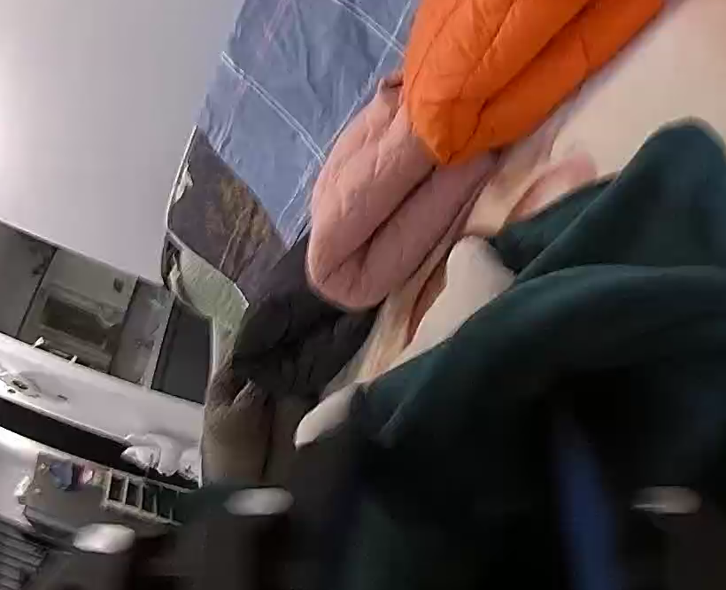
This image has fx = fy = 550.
<question>Between point x=166, y=204 and point x=189, y=53, which is further from where the shot was taken?</question>
<answer>Point x=166, y=204 is the farther one.</answer>
<question>Find a pink quilted jacket and give the pixel. Not visible? Then just say none.</question>
<answer>x=378, y=215</answer>
<question>Give the depth of point x=220, y=112 relative to the camera. In centimetres, please. A rough figure will do.</question>
<answer>I'd say 134 centimeters.</answer>
<question>Point to an orange puffer jacket. Not visible? Then just say none.</question>
<answer>x=537, y=3</answer>
